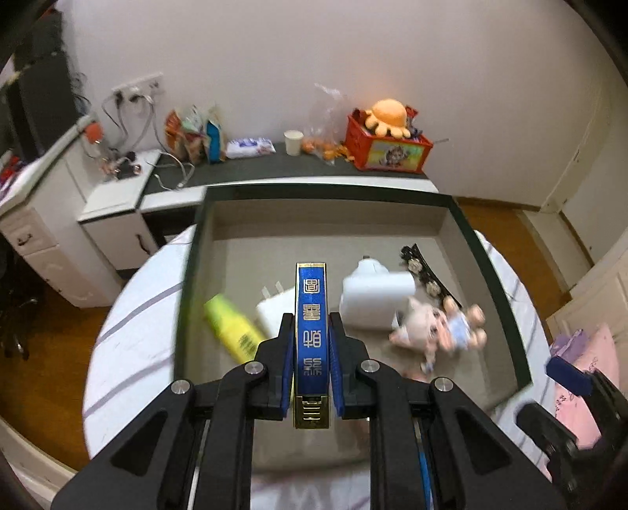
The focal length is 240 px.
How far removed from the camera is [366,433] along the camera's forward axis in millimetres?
153

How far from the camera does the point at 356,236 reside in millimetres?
270

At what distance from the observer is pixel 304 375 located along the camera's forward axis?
0.339 feet

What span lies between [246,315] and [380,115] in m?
0.920

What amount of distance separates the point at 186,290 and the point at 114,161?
99.8cm

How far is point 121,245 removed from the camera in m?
0.773

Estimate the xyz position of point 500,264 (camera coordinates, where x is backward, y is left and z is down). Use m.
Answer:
(-0.273, -0.282, 0.009)

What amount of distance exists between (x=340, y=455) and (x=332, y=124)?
1013 millimetres

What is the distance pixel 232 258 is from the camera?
23.6cm

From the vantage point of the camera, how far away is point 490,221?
1.528 metres

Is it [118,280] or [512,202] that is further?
[512,202]

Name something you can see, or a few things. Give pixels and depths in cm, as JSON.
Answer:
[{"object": "tray", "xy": [490, 274], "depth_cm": 19.6}, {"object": "large white adapter", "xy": [373, 297], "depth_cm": 17.6}, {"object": "yellow highlighter", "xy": [232, 325], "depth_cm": 17.9}, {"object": "blue-and-gold box", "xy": [311, 314], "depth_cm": 11.6}]

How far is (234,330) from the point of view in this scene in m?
0.177

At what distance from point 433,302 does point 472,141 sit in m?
1.440

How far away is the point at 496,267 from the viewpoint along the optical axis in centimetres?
26.8

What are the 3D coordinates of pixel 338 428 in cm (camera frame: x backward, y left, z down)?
(-15.5, -2.3, 13.4)

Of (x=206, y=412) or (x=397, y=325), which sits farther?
(x=397, y=325)

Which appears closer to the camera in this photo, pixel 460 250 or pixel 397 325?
pixel 397 325
